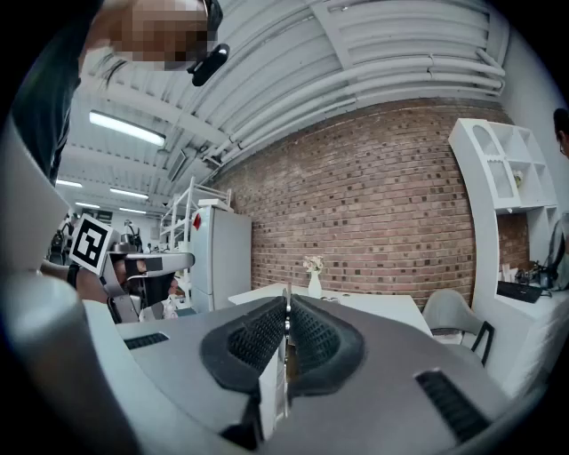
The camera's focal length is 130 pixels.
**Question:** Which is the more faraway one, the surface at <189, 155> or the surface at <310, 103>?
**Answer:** the surface at <189, 155>

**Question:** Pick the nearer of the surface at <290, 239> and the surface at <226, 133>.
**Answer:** the surface at <290, 239>

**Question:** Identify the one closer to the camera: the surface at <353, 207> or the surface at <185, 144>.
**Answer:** the surface at <353, 207>

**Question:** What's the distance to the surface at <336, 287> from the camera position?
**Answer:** 3.6ft

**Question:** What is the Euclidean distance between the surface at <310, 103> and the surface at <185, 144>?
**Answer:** 8.3ft

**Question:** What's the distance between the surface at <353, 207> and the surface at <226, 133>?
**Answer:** 7.8ft

